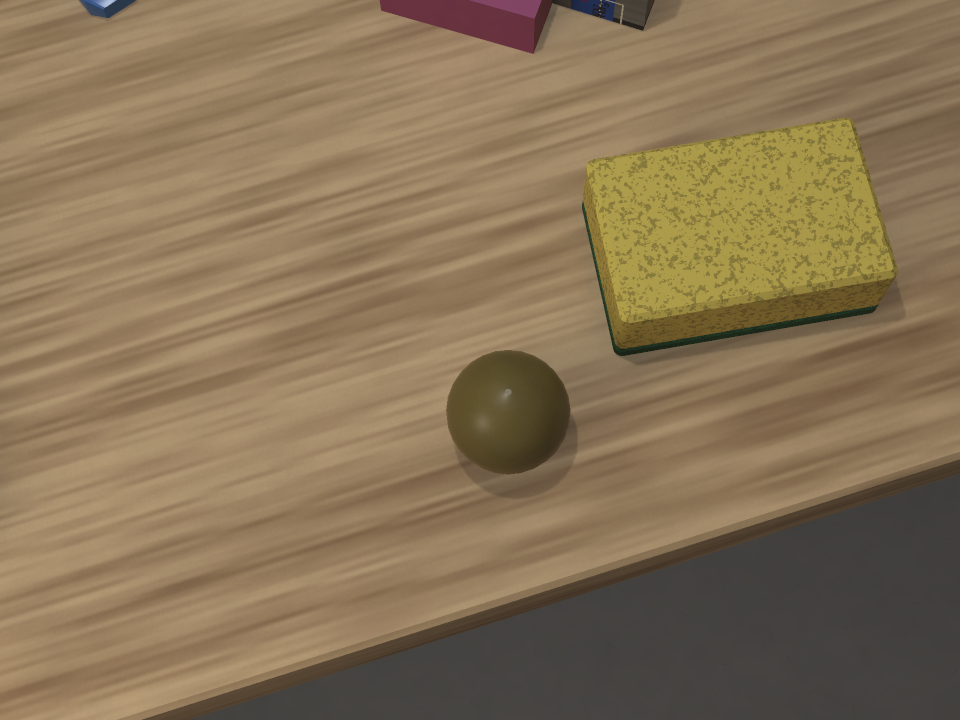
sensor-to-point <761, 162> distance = 0.504 meters.
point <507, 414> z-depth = 0.470 meters.
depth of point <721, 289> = 0.489 meters.
